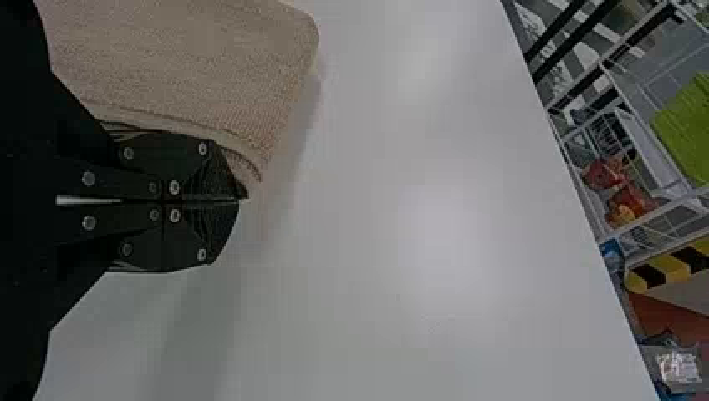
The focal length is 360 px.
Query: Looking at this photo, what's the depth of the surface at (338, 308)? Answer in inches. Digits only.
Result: 8.2
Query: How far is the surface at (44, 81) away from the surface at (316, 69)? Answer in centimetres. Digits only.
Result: 24.2
